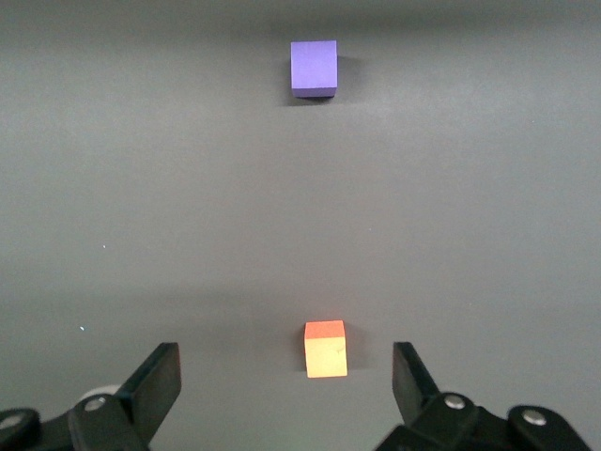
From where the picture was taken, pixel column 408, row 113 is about 0.54 m away.
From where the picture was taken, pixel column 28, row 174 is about 0.58 m away.
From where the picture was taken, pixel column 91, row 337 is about 0.61 m away.
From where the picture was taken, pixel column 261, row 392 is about 0.62 m away.
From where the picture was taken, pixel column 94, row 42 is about 0.54 m away.
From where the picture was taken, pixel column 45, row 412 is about 0.64 m away.
